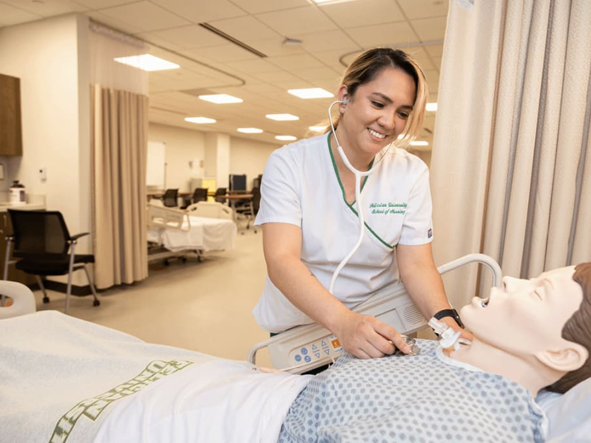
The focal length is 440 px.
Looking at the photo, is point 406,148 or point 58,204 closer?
point 406,148

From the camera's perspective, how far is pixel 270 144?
48.7ft

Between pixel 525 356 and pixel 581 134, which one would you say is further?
pixel 581 134

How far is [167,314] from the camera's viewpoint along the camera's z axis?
3.41 meters

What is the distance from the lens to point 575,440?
61 cm

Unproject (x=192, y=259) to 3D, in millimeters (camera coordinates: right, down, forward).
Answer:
(-1331, 493, 5639)

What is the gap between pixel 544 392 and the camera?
2.79 ft

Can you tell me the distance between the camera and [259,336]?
120 inches

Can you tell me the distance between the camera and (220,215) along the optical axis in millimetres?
5946

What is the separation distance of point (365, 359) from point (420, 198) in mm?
567

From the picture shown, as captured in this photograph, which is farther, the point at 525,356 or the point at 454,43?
the point at 454,43

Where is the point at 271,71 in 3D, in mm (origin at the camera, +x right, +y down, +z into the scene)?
(-269, -1669, 4900)

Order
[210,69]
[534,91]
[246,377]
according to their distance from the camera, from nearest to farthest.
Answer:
[246,377]
[534,91]
[210,69]

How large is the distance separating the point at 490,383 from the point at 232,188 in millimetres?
11975

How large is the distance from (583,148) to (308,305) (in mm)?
1054

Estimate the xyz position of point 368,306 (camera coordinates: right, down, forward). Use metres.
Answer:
(0.21, 0.24, 1.25)

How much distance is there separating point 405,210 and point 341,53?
3.34m

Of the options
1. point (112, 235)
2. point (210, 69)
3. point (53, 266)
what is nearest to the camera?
point (53, 266)

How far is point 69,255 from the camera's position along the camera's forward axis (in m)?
3.29

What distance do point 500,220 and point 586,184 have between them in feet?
0.86

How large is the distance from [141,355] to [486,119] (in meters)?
1.32

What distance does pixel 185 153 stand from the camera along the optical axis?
11141 mm

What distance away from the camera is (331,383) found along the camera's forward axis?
2.69ft
